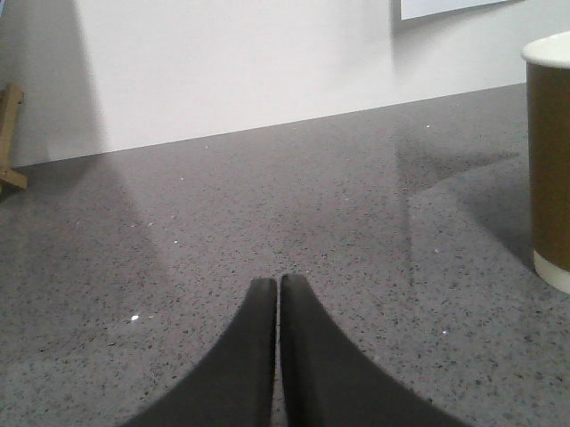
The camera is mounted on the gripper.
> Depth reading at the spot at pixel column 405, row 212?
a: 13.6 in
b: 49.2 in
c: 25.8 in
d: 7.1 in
a
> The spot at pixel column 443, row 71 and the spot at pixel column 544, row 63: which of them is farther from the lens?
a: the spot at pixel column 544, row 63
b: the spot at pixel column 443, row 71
b
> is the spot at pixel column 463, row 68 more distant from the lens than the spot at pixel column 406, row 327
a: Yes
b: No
a
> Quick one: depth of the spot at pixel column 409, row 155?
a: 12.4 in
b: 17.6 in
b
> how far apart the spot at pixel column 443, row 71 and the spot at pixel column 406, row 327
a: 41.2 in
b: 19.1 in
b
